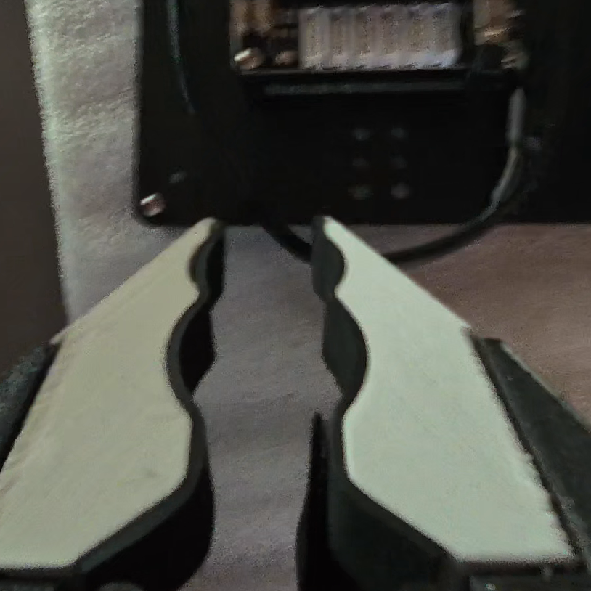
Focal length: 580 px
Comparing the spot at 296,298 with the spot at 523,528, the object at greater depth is the spot at 296,298.
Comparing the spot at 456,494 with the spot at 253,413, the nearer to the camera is the spot at 456,494.
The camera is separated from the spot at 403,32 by 13.6 centimeters.
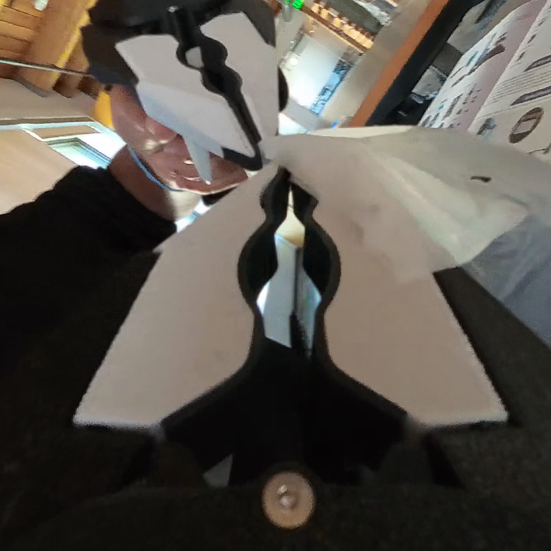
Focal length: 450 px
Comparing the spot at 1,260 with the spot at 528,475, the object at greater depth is the spot at 1,260.
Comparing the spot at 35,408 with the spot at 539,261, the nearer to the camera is the spot at 35,408.
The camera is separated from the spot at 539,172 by 11.5 centimeters.
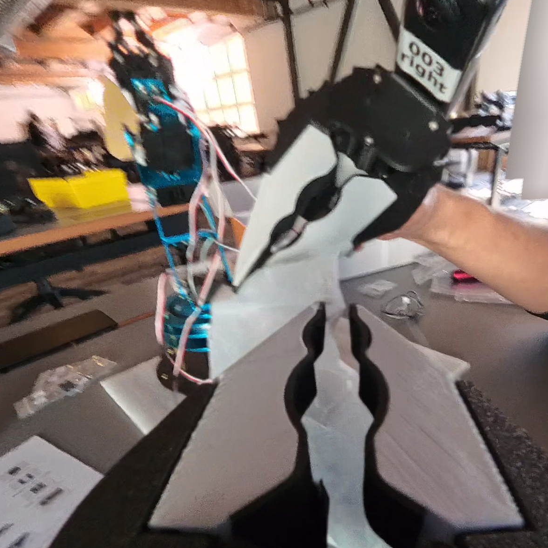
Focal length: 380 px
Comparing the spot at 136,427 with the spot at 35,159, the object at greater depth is the spot at 35,159.
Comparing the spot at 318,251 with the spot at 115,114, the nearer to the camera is the spot at 318,251.
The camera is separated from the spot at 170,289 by 47.5 centimeters.
